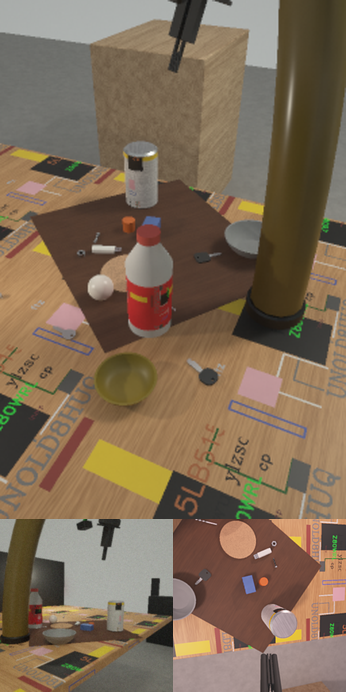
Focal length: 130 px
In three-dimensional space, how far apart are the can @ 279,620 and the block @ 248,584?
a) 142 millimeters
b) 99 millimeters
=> a
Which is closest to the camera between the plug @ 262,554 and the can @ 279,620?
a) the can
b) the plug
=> a
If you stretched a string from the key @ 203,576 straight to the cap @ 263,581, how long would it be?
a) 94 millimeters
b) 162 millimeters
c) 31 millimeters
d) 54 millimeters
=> b
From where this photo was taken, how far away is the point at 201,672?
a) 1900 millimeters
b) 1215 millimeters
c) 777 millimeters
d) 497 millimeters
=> b
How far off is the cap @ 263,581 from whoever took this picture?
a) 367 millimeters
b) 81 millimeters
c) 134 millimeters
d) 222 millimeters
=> a
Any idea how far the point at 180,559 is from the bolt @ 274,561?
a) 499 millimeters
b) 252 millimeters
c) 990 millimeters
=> b
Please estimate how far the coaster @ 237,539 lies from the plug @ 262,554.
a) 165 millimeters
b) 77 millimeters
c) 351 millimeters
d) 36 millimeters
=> b
